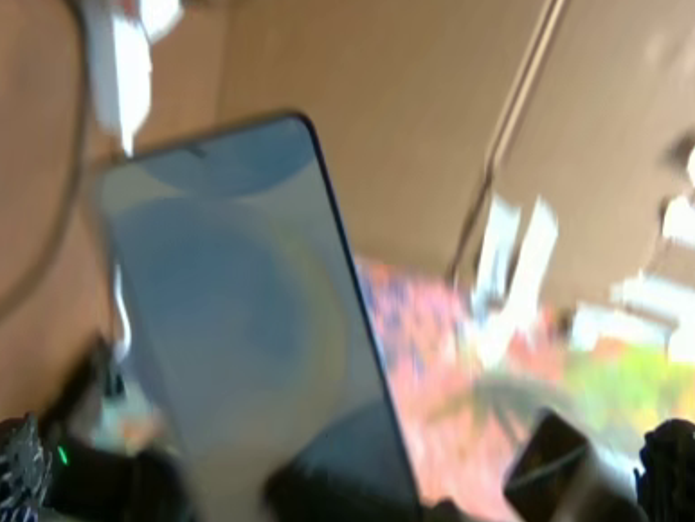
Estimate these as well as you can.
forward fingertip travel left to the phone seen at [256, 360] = 85 mm
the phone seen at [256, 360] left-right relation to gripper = Left
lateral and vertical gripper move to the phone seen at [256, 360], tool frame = Left by 23 mm and down by 47 mm
